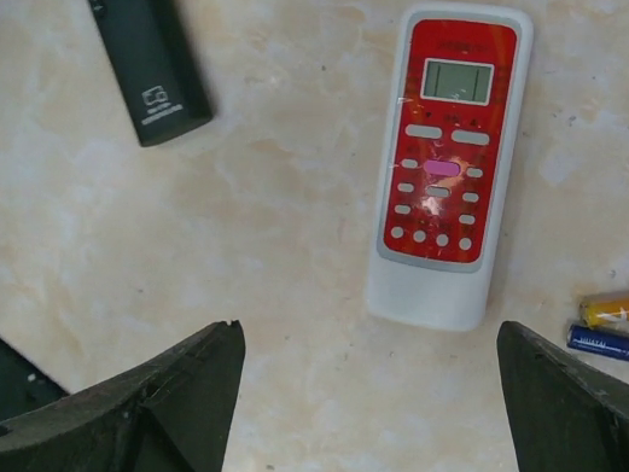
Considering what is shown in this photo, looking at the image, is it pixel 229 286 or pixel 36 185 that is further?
pixel 36 185

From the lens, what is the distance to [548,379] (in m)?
0.098

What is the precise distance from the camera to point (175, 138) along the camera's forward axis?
26.8cm

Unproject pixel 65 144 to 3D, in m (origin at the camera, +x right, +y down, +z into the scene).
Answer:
(-0.127, -0.047, 0.289)

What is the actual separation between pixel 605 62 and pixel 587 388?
0.166m

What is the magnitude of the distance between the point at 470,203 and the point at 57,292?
0.227 metres

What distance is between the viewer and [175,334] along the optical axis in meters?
0.279

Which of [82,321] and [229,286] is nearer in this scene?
[229,286]

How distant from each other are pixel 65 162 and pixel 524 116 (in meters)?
0.230

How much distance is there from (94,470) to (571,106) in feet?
0.687

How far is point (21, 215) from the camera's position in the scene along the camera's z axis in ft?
0.993

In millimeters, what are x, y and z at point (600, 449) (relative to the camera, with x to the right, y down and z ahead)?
(44, 33, 74)

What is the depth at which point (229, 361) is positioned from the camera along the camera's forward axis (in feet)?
0.457

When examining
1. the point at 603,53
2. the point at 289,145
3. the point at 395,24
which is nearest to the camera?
the point at 603,53

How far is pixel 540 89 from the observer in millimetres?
211

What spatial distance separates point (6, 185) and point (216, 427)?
0.238 metres

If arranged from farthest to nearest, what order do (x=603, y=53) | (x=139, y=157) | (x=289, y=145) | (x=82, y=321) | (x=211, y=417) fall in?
(x=82, y=321) > (x=139, y=157) > (x=289, y=145) > (x=603, y=53) > (x=211, y=417)

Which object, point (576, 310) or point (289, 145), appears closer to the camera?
point (576, 310)

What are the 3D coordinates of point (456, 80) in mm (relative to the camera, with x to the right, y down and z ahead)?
(57, -62, 207)

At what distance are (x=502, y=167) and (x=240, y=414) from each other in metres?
0.178

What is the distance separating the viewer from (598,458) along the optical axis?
0.074 meters

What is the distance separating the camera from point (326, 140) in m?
0.243

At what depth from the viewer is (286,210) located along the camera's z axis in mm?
253
